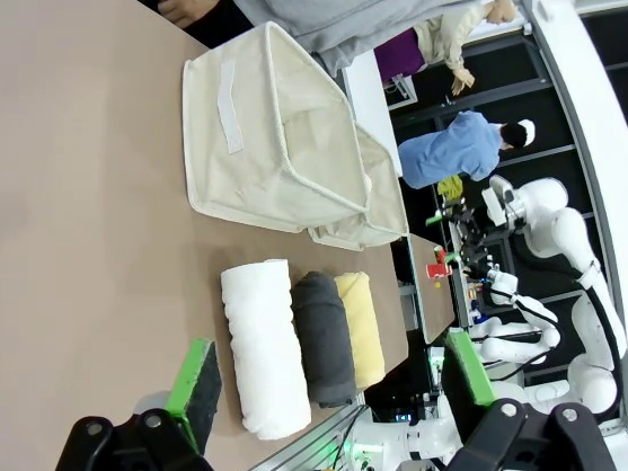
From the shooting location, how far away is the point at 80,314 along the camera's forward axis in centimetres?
30.6

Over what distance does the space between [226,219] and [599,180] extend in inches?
167.19

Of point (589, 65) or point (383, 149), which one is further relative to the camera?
point (589, 65)

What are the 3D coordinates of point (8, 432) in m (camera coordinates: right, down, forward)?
(-0.225, 0.144, 0.213)

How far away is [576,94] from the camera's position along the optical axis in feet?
11.692

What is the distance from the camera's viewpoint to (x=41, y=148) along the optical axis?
0.969 feet

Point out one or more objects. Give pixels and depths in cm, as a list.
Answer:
- white towel (265, 345): 44.6 cm

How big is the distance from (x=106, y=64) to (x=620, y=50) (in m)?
5.130

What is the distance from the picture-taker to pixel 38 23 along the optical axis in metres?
0.295

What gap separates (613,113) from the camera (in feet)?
11.100

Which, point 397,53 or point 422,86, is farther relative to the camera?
point 422,86

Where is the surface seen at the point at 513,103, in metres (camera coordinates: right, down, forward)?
(2.256, -1.504, 4.083)

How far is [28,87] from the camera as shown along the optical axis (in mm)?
286

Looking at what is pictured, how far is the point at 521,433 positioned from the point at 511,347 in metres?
2.099

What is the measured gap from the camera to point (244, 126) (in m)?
0.445

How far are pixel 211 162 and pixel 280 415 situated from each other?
0.300 meters

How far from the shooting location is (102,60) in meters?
0.373

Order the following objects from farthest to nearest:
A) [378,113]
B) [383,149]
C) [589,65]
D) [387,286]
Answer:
[589,65] > [378,113] > [387,286] > [383,149]
